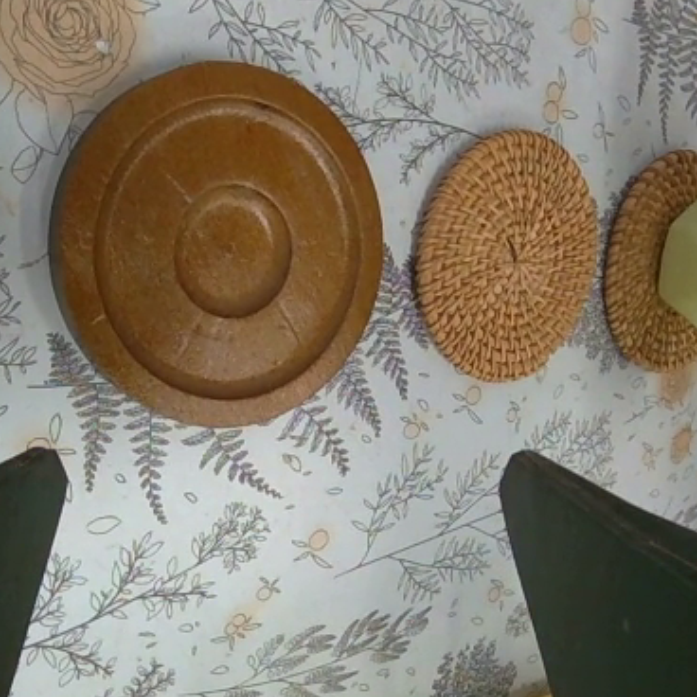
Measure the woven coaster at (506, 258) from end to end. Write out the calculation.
Real size: about 9.8 cm
Opposite edges: (474, 375), (541, 134)
Size in pixels = sqrt((541 - 474)^2 + (375 - 134)^2) = 250 px
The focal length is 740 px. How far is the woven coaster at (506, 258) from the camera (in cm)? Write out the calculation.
Depth = focal length * real size / size in pixels = 740 * 9.8 / 250 = 29.0 cm
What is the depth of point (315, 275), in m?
0.241
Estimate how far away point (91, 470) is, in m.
0.221
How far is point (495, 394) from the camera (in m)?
0.309
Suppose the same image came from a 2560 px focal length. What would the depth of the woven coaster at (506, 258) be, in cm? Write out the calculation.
Depth = focal length * real size / size in pixels = 2560 * 9.8 / 250 = 100.4 cm
